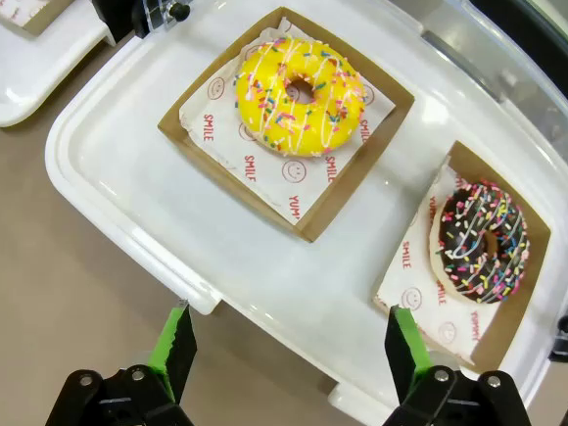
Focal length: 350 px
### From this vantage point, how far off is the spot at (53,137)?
About 0.216 m.

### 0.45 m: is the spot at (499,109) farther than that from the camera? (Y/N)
N.

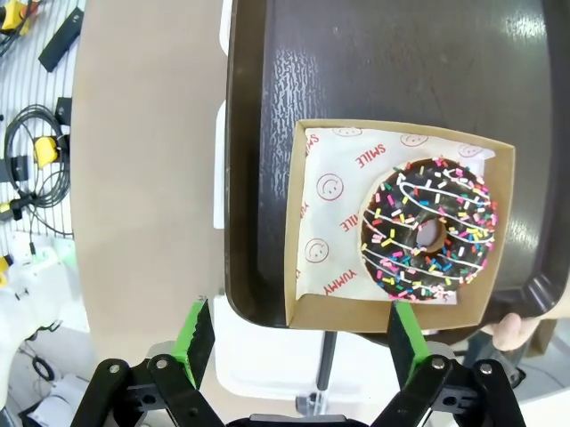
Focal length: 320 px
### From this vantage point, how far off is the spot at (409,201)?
About 0.167 m.

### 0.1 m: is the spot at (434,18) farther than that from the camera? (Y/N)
Y.

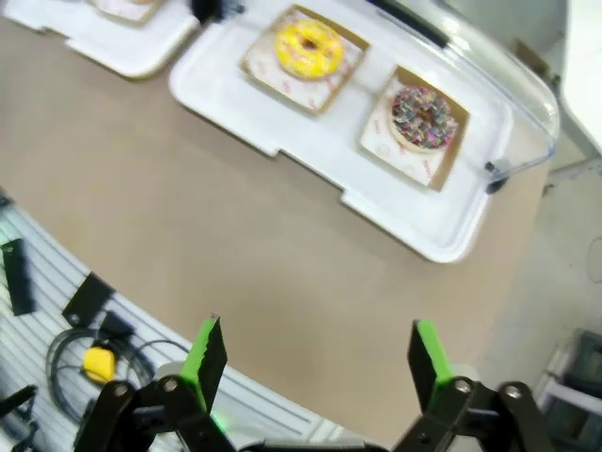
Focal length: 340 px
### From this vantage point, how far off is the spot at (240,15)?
About 0.414 m.

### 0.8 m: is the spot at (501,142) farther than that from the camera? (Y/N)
N.

